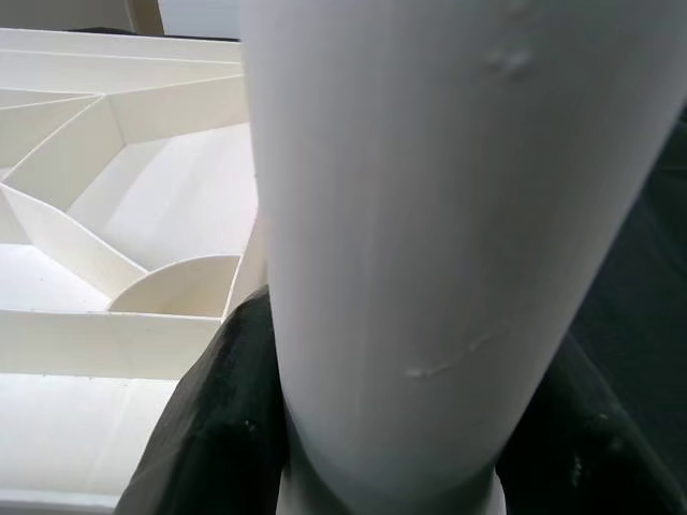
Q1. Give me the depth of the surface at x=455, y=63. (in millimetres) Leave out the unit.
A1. 41

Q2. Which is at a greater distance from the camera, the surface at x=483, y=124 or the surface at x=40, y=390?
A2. surface at x=40, y=390

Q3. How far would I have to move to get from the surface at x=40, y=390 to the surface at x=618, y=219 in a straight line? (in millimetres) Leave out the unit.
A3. 200

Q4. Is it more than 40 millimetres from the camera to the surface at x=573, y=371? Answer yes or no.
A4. yes

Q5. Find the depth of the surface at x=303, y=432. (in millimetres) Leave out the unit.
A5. 60

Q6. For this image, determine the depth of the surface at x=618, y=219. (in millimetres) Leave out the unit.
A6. 55

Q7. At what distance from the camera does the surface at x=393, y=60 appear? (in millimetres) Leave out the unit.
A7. 42

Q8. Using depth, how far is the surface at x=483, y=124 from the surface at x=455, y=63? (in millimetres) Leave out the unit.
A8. 7

